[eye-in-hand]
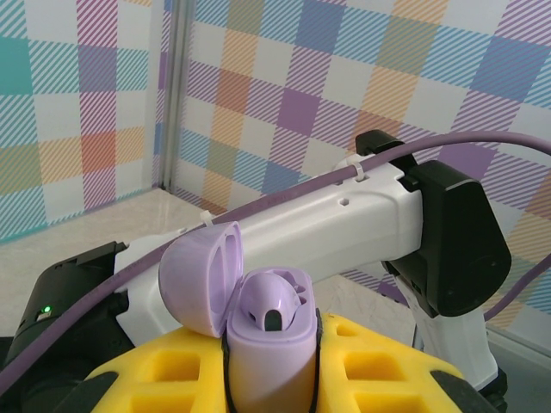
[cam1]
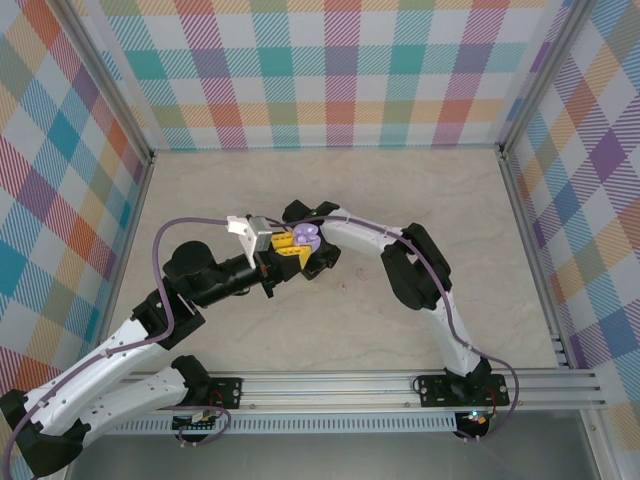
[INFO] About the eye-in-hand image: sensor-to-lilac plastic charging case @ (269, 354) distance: 65 mm
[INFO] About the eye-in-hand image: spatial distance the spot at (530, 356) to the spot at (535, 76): 521 mm
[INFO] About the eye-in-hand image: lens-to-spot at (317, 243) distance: 194 mm
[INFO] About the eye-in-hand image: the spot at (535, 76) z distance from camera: 555 mm
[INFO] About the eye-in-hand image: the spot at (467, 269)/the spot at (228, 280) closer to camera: The spot at (228, 280)
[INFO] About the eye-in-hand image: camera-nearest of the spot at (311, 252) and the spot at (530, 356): The spot at (311, 252)
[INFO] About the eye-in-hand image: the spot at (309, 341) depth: 67 mm
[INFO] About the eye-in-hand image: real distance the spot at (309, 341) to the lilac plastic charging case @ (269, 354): 9 mm
